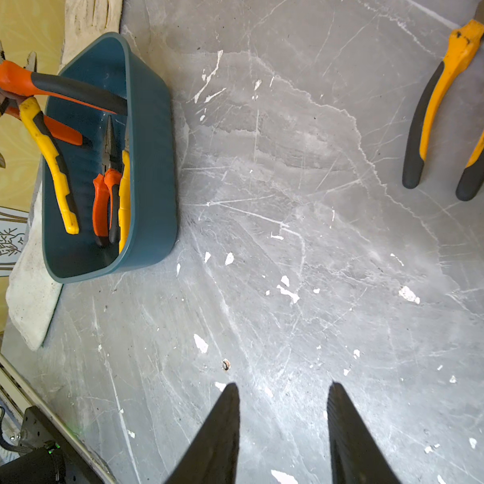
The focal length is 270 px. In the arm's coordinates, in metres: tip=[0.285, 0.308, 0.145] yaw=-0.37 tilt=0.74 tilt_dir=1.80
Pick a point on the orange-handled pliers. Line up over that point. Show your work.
Orange-handled pliers: pixel (20, 80)
Where the gripper would land: (357, 333)
Gap right in the picture ≈ -0.238 m
Gap up in the picture ≈ 0.191 m
Picture right, in the arm's axes = (cos(yaw), sin(yaw)) = (cos(-0.37), sin(-0.37)) = (0.932, -0.362)
Picture up, in the arm's axes = (-sin(yaw), cos(yaw)) = (0.362, 0.932)
Move = gap right · picture right + gap up · picture up = -0.238 · (0.932, -0.362) + 0.191 · (0.362, 0.932) = (-0.153, 0.264) m
Target = tip + move = (0.285, 0.308) + (-0.153, 0.264) = (0.132, 0.572) m
Distance to move = √((-0.153)² + 0.264²) = 0.305 m
Lined up to begin with (within 0.02 m)? 0.305 ≥ 0.02, so no
